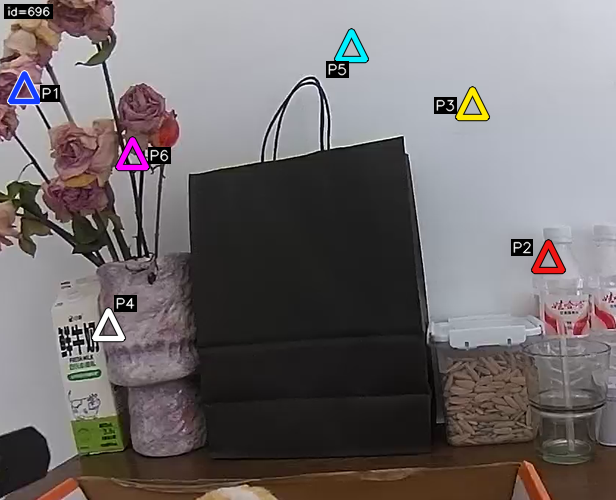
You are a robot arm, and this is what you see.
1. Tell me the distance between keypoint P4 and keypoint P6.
21 cm
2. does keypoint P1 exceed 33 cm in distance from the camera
yes
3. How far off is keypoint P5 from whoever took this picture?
67 cm
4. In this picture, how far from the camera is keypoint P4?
63 cm
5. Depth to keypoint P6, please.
57 cm
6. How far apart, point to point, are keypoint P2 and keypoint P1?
60 cm
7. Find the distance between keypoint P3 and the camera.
63 cm
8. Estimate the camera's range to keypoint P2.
57 cm
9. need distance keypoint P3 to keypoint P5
17 cm
